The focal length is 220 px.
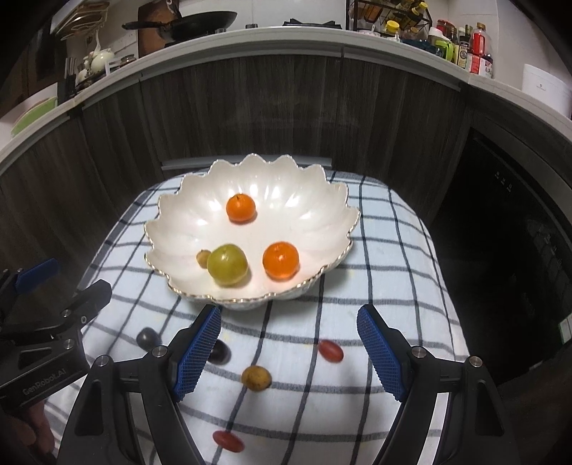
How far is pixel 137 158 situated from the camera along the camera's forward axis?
0.625 m

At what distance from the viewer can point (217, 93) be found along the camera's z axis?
0.476 meters

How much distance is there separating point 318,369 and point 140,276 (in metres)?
0.274

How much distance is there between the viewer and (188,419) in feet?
0.508

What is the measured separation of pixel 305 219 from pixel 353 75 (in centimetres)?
41.8

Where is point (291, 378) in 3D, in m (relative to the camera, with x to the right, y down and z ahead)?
(0.003, 0.133, 0.194)

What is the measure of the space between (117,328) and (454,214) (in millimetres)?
845

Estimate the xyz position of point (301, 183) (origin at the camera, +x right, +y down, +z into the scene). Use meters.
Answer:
(0.021, -0.105, 0.358)

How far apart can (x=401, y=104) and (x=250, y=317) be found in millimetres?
616

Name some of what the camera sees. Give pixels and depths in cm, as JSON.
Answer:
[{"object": "red grape", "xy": [330, 350], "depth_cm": 20.1}, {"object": "small brown fruit", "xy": [203, 257], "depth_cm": 27.2}, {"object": "dark fruit", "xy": [219, 352], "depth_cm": 19.5}, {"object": "green fruit", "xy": [227, 264], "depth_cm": 23.9}, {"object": "checked cloth", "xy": [393, 286], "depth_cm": 26.3}, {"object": "bowl", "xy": [167, 229], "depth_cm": 28.5}]

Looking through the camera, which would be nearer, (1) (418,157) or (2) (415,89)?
(2) (415,89)

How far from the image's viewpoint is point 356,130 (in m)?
0.532

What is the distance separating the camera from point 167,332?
0.223 m

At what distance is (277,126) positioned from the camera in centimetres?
55.2

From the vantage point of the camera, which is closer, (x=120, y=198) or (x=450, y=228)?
(x=450, y=228)

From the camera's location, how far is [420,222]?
1.179 ft

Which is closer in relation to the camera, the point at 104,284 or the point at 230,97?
the point at 104,284

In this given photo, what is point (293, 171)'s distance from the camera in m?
0.362
